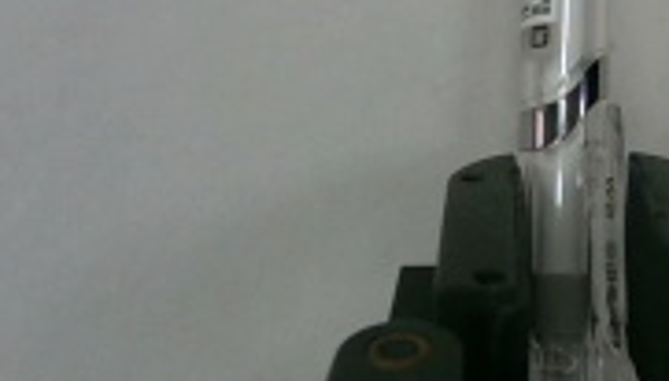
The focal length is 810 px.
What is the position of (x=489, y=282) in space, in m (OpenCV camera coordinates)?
(0.014, 0.009, 0.073)

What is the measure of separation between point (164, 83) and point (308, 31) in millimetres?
21

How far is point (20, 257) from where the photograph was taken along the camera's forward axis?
122mm

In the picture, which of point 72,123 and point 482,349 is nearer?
point 482,349

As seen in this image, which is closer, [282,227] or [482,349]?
[482,349]

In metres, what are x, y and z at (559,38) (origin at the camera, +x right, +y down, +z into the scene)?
(0.025, -0.017, 0.085)

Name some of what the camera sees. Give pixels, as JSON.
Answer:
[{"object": "clear pen", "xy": [563, 94]}]

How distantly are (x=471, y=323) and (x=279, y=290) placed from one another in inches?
1.96

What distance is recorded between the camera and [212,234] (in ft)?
0.389

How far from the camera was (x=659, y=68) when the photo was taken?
0.110 meters

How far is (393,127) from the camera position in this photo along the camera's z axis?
0.115 metres

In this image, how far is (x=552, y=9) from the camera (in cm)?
8.5

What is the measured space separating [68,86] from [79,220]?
0.019 metres

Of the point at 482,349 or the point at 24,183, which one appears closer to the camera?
the point at 482,349

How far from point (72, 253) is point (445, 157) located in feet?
0.175

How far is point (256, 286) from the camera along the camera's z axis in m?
0.118

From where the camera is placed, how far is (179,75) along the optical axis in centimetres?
11.9

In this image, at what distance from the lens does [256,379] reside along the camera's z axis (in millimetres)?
118
